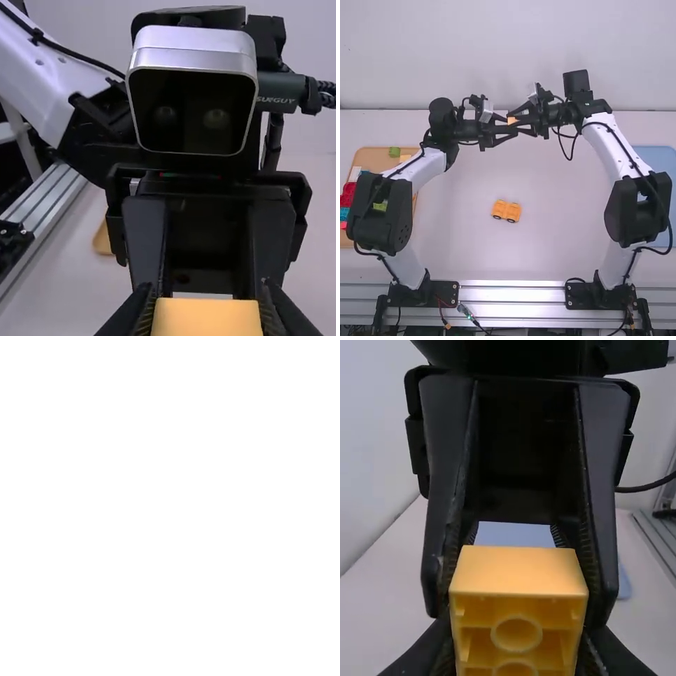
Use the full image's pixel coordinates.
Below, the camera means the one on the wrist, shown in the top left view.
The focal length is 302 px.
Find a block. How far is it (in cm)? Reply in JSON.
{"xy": [208, 332], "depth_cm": 8.4}
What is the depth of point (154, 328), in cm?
8.4
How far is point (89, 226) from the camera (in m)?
0.638
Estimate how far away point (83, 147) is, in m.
0.226
